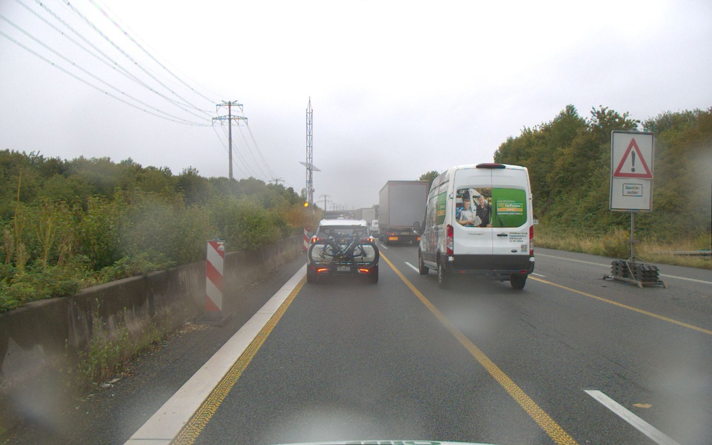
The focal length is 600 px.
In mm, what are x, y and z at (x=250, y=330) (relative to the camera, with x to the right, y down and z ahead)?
(-1569, 1513, 8472)

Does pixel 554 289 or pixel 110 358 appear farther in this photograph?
pixel 554 289

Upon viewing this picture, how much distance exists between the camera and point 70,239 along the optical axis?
7.79 m

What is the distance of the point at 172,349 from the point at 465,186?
7.66 meters

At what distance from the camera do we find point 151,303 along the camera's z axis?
24.8 feet

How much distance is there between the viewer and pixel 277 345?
747 cm

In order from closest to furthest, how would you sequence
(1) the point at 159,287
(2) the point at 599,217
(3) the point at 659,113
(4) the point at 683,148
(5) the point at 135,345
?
(5) the point at 135,345, (1) the point at 159,287, (4) the point at 683,148, (2) the point at 599,217, (3) the point at 659,113

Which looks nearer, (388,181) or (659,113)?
(388,181)

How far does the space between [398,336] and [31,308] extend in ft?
15.3

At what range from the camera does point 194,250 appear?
31.4 feet

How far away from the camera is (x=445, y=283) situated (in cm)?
1358

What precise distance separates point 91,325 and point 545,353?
4.95 meters

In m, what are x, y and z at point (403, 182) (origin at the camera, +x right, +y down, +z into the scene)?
(2.58, -2.18, 37.23)

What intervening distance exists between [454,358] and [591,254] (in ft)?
82.4

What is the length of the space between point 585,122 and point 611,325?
176ft

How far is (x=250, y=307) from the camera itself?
35.1 feet

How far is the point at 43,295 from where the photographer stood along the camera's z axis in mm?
5210

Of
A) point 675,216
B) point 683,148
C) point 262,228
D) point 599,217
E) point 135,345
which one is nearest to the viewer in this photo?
point 135,345

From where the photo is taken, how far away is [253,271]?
15.1m

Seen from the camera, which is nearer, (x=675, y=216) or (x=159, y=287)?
(x=159, y=287)

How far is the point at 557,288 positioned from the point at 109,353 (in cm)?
1119

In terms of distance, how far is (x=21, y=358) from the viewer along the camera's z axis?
15.0ft

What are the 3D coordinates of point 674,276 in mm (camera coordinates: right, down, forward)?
(9209, 1606, 17649)
